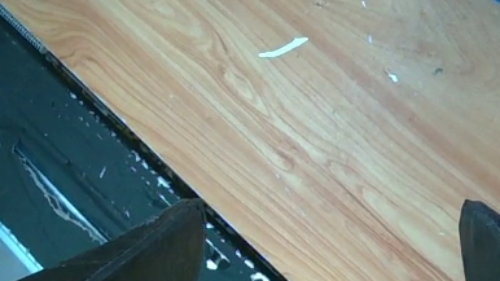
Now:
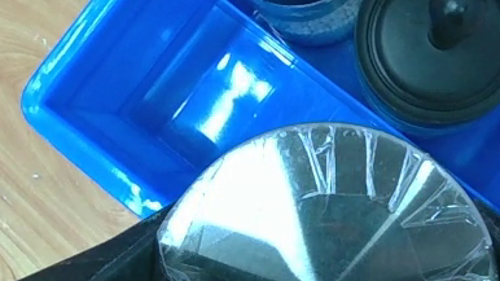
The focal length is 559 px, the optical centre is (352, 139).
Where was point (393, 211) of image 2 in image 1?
out of view
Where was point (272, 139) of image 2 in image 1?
out of view
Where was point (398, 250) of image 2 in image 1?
out of view
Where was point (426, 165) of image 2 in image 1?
out of view
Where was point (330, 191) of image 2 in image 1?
out of view
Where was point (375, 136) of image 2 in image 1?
out of view
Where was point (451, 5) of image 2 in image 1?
out of view
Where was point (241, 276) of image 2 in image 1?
out of view
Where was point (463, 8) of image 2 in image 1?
out of view
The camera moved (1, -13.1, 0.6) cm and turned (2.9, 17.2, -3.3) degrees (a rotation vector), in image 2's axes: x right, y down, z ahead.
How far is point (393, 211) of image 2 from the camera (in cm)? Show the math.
In image 1: out of view, so can't triangulate
Depth by eye ≈ 10.6 cm
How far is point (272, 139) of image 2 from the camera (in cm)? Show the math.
In image 1: out of view, so can't triangulate
Depth by eye ≈ 10.9 cm
